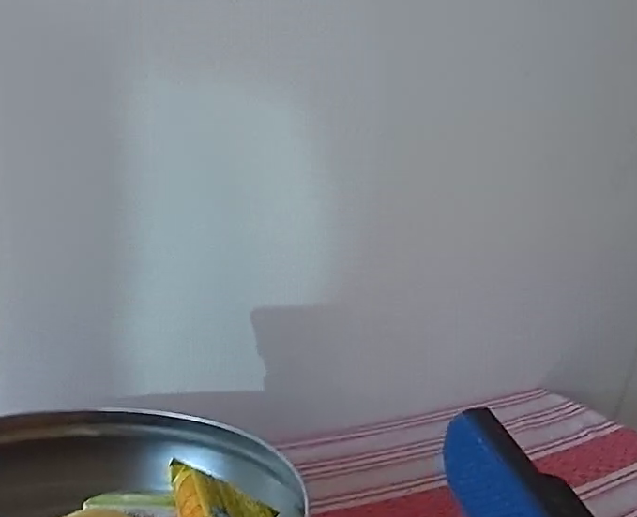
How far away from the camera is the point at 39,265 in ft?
1.274

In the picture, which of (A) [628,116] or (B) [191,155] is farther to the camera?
(A) [628,116]

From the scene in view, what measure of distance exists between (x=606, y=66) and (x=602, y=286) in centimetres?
22.6

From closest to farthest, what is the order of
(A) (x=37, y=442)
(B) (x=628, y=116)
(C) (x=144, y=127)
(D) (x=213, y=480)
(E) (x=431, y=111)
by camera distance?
(D) (x=213, y=480), (A) (x=37, y=442), (C) (x=144, y=127), (E) (x=431, y=111), (B) (x=628, y=116)

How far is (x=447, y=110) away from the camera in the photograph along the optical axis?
0.472m

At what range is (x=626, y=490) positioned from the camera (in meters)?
0.348

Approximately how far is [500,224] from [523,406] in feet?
0.575

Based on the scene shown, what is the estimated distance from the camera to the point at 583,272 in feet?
1.822

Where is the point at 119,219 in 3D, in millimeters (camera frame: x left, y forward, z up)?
(143, 401, 28)

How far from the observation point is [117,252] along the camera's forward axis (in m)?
0.406

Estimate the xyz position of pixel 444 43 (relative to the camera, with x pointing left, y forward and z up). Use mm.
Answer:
(-112, 459, 178)

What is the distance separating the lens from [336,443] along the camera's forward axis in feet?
1.540

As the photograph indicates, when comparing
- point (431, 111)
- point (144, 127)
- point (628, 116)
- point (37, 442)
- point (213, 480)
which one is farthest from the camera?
point (628, 116)

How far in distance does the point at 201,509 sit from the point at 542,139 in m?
0.443

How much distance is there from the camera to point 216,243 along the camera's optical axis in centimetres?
42.8

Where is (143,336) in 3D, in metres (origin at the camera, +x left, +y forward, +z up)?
(0.132, 0.424, -0.060)

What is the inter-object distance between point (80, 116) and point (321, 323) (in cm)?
24.7

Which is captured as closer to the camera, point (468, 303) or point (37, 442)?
point (37, 442)

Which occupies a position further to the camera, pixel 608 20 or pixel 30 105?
pixel 608 20

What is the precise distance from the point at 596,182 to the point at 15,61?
0.536 m

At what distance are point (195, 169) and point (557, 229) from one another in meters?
0.349

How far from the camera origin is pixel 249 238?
43.5 cm

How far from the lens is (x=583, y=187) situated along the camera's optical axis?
21.09 inches
